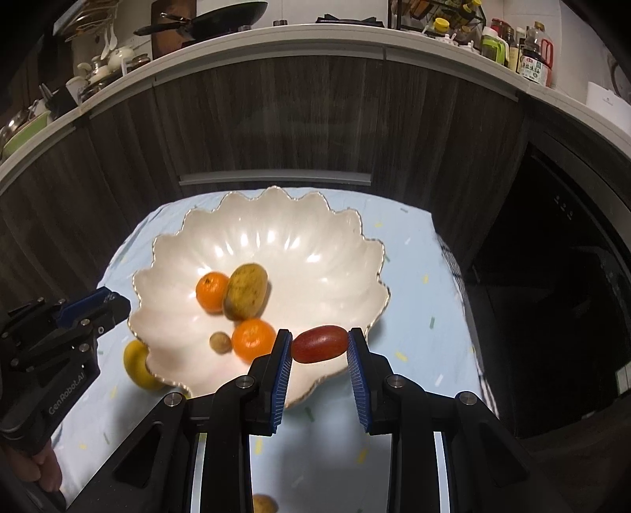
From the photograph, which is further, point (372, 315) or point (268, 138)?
point (268, 138)

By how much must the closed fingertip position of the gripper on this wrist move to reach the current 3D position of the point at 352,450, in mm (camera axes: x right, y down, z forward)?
(29, 127, 49)

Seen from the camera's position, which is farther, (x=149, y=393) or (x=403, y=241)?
(x=403, y=241)

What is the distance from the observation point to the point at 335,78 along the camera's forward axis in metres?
0.405

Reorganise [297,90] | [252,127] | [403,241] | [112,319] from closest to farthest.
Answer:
[112,319], [403,241], [297,90], [252,127]

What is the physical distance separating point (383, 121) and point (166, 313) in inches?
22.31

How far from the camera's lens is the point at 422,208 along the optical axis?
2.121 ft

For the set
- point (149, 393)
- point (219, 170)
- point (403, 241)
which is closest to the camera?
point (149, 393)

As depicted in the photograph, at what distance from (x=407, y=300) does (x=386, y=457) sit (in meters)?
0.182

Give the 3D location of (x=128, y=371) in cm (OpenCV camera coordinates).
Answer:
(-19.7, 10.1, 17.7)

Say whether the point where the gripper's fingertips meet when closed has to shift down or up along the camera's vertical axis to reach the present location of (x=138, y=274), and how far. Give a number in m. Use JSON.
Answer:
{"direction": "up", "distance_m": 0.034}

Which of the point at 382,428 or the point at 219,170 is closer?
the point at 382,428

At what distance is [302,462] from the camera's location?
172 mm

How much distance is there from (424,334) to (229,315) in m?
0.211

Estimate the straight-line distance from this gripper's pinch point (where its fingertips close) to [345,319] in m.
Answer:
0.123

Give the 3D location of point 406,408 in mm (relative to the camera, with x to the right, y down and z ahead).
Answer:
(25, 40, 60)

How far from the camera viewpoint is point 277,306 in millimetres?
278

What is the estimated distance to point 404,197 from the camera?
0.628m

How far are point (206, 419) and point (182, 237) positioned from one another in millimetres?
288

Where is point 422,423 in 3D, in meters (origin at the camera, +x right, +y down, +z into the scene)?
(0.028, 0.041, 0.053)

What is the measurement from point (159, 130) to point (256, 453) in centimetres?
77.1

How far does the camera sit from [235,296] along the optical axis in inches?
8.99

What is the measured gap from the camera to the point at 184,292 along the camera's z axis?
27.5cm

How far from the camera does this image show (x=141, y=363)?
180mm

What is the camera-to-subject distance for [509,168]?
0.467 m

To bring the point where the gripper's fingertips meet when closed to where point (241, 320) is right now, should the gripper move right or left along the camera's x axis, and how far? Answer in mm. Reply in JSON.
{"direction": "left", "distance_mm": 81}

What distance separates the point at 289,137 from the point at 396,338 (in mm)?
518
